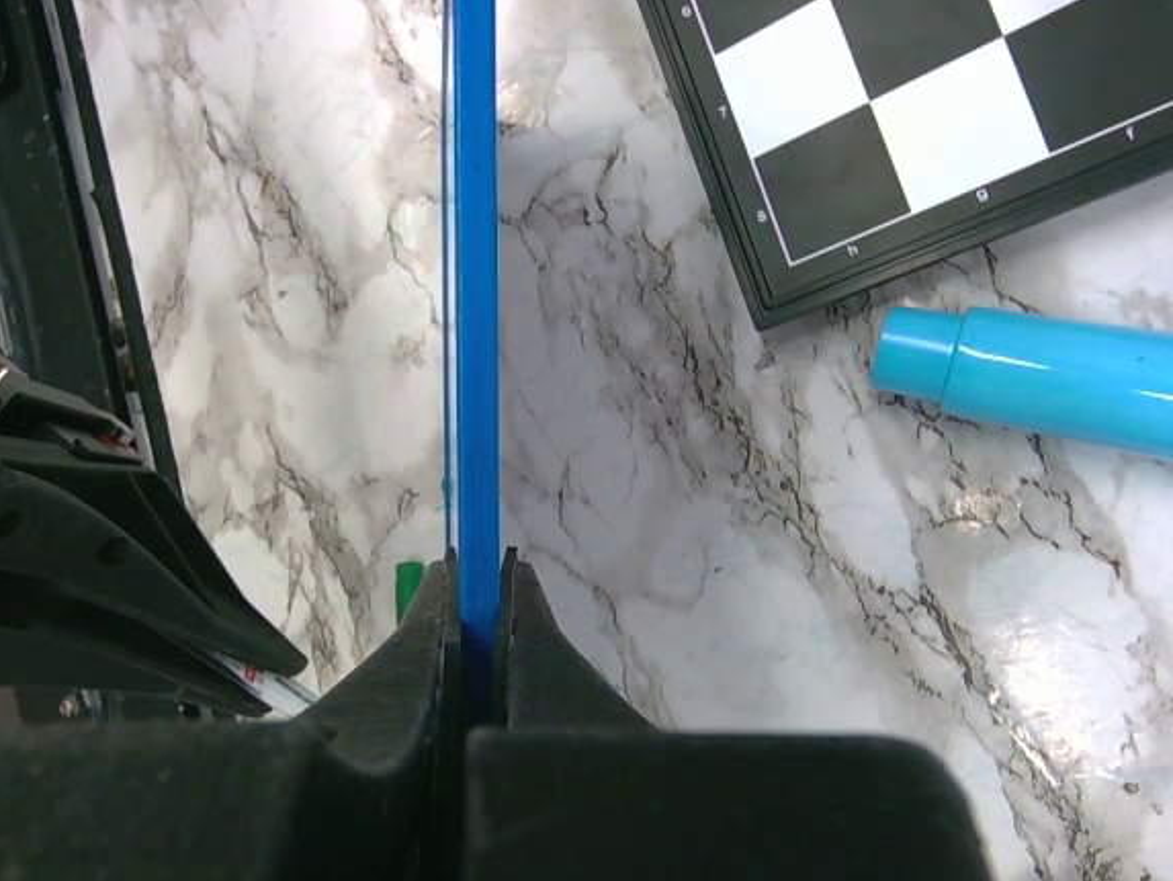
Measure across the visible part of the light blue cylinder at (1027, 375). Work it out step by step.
Real size ≈ 3.1 cm
Opposite edges: (1019, 429), (1038, 315)
Size in the image = √((1038 − 1019)² + (429 − 315)²) = 116 px
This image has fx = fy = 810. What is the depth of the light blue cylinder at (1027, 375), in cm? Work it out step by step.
Distance = focal length × real size ÷ size in the image = 810 × 3.1 ÷ 116 = 21.6 cm
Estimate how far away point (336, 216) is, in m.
0.34
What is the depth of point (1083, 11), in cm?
21.0
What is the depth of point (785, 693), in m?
0.27
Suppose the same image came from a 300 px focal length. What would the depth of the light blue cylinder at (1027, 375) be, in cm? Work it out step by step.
Distance = focal length × real size ÷ size in the image = 300 × 3.1 ÷ 116 = 8.0 cm
